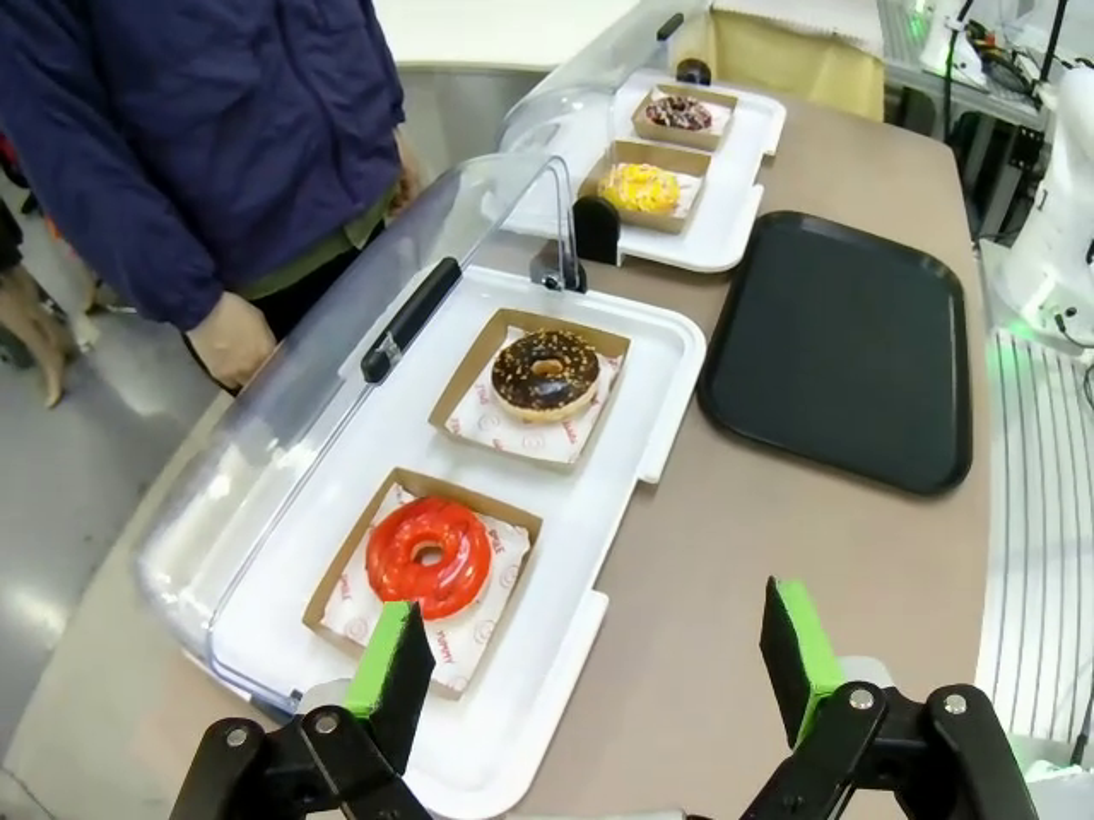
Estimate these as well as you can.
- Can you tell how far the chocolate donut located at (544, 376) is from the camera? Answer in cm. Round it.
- 53 cm
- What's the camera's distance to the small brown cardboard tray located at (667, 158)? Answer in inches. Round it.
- 29 in
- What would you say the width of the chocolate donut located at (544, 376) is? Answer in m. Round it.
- 0.09 m
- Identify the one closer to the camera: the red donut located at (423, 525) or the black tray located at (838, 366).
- the red donut
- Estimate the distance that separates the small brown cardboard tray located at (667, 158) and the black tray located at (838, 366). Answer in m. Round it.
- 0.37 m
